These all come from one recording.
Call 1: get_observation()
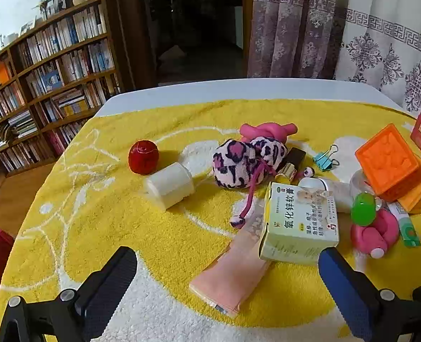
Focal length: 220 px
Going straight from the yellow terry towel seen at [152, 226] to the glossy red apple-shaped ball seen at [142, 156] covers 0.084m.
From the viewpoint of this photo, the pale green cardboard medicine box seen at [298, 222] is 0.131m away.
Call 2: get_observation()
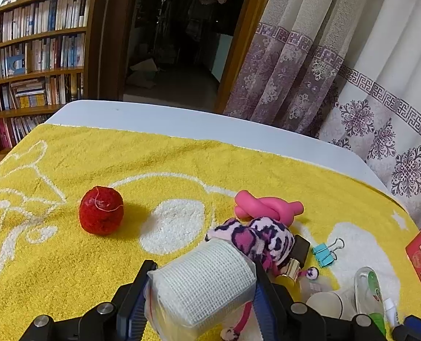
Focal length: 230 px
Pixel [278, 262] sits 0.171m from the camera.
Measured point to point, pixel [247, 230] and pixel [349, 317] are 0.113m apart.
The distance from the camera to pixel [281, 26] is 0.561m.
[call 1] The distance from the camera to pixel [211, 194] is 0.234m.
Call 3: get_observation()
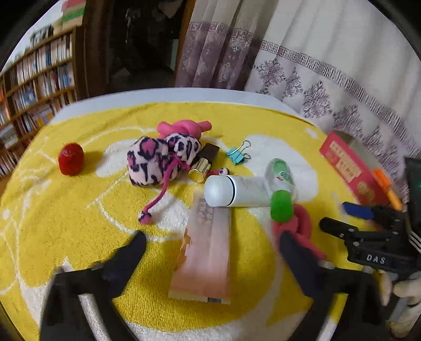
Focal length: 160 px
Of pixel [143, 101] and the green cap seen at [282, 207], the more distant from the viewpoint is pixel [143, 101].
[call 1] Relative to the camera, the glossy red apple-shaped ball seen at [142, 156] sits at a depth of 0.247m.
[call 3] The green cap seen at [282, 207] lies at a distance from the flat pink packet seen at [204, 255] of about 0.076m.
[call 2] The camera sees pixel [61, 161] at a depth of 0.240m.
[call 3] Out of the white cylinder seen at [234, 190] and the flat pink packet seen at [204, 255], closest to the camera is the flat pink packet.
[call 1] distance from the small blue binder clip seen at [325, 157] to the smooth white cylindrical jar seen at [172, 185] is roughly 0.188m
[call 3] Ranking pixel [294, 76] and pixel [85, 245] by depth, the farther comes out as pixel [294, 76].
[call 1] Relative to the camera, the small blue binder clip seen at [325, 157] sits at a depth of 0.249m.
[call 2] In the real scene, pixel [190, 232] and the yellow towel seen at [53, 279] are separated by 0.129m, point to point.
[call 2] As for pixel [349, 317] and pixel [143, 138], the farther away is pixel [143, 138].
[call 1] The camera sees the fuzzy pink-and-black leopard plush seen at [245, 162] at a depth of 0.218m.
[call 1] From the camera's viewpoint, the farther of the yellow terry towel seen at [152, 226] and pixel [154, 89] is pixel [154, 89].
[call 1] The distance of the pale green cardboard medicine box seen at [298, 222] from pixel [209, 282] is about 0.080m.
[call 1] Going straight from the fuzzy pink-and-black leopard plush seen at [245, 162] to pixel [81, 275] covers 0.200m.
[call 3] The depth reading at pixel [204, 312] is 0.095m.
